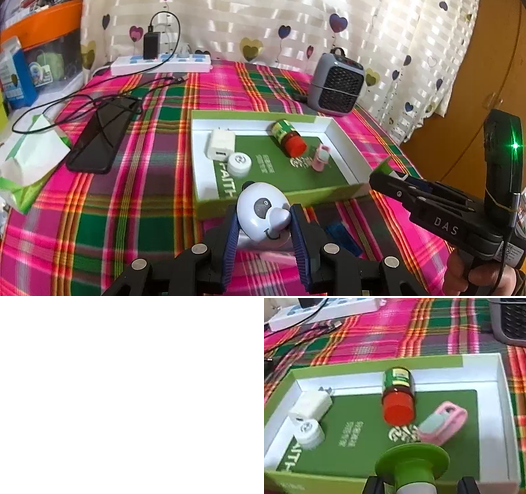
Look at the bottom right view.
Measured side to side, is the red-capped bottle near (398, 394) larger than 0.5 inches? Yes
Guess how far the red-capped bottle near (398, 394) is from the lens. 0.244 meters or so.
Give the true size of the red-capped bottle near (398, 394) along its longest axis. Approximately 0.059 meters.
